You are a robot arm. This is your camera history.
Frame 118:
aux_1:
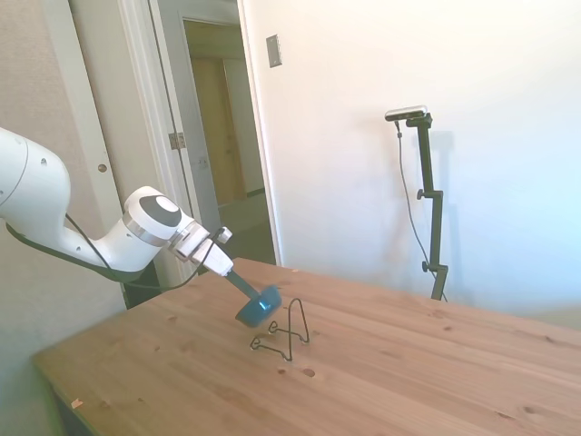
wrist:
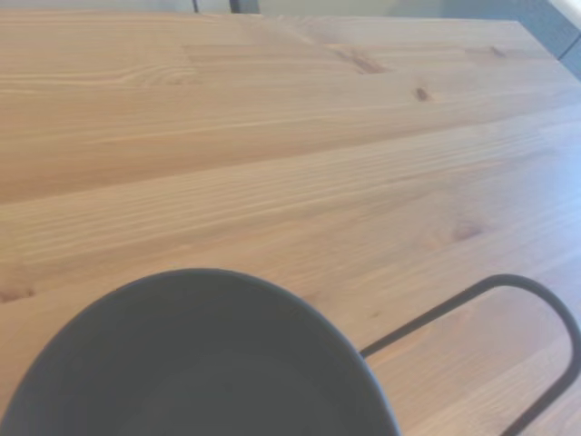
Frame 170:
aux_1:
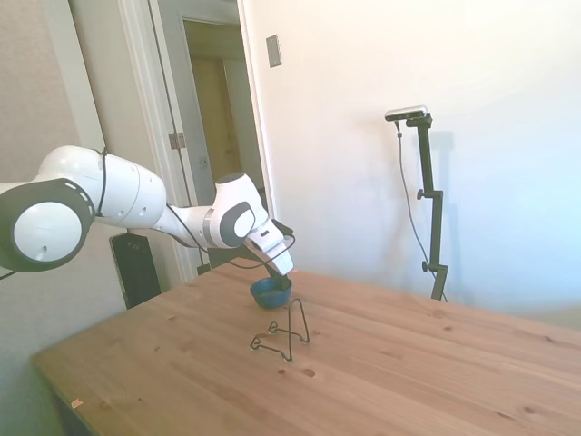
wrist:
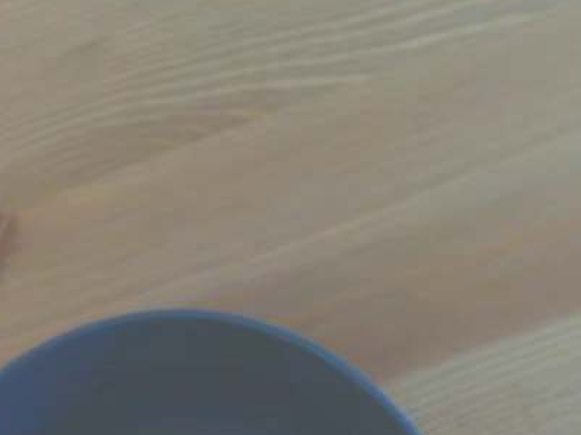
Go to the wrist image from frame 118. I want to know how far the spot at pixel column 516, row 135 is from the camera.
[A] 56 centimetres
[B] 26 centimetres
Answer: A
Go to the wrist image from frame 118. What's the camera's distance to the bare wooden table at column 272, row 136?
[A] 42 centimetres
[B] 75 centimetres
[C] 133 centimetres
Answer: A
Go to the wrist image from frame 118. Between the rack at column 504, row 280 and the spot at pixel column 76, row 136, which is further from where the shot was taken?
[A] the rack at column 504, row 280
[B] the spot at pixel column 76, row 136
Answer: A
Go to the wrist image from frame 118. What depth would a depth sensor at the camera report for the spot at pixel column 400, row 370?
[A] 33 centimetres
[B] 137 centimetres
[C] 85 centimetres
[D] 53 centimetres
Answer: A
